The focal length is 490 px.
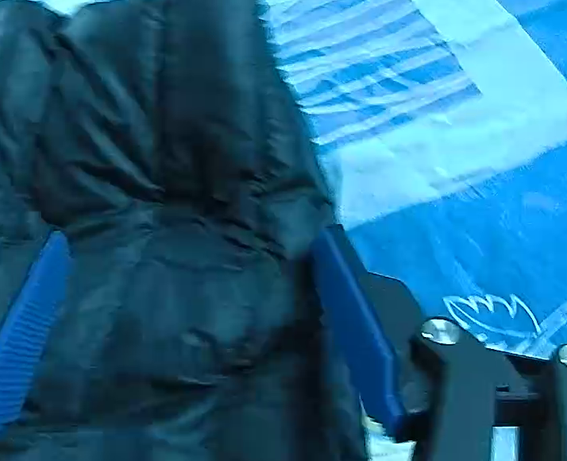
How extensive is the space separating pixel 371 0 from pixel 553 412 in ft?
0.826

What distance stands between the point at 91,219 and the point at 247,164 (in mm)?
62

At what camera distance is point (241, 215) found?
6.35 inches

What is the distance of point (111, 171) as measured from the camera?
17.2 cm

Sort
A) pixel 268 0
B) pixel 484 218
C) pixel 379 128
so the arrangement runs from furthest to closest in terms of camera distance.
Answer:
1. pixel 268 0
2. pixel 379 128
3. pixel 484 218

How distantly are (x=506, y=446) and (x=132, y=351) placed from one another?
13.2cm

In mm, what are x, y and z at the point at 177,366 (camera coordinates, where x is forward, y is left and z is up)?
(148, 31, -44)

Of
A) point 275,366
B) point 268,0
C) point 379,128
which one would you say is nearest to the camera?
point 275,366

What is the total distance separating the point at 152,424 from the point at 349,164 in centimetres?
13.3

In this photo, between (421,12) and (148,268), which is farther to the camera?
(421,12)

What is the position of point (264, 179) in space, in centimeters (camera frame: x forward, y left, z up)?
(16.2, 0.6, 1.7)

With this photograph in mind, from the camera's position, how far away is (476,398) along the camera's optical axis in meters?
0.069

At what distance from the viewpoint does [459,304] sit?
0.175 m

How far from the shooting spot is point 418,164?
0.676ft

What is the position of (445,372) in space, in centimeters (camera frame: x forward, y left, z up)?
(7.4, -2.6, -2.4)

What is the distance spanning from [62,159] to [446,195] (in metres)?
0.155

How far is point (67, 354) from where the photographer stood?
14.6 cm

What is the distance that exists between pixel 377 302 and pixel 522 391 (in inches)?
1.33

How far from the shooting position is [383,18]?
251 mm

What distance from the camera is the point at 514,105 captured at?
20.7 cm

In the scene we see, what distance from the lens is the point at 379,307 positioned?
92 millimetres

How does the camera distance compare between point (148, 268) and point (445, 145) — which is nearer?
point (148, 268)

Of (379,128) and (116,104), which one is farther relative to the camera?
(379,128)
